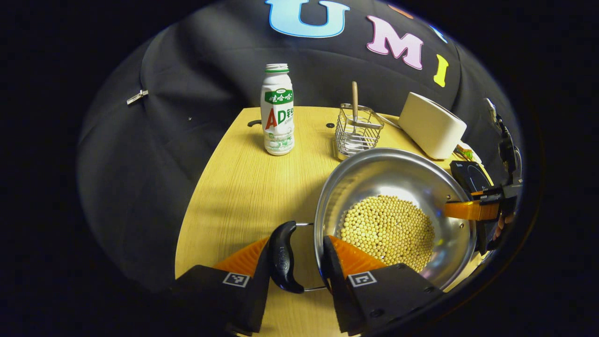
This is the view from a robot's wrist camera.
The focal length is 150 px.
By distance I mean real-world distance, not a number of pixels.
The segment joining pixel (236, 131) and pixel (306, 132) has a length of one hundred ninety-one millimetres.
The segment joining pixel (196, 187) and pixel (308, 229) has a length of two hundred eight millimetres.
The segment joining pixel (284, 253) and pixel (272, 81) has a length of two hundred fifty-four millimetres.
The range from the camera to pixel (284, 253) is one hundred four millimetres.
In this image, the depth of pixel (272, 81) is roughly one hundred ninety-four millimetres.
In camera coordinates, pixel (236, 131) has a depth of three hundred sixty-eight millimetres.
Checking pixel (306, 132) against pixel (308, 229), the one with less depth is pixel (308, 229).
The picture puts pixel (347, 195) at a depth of two hundred millimetres.
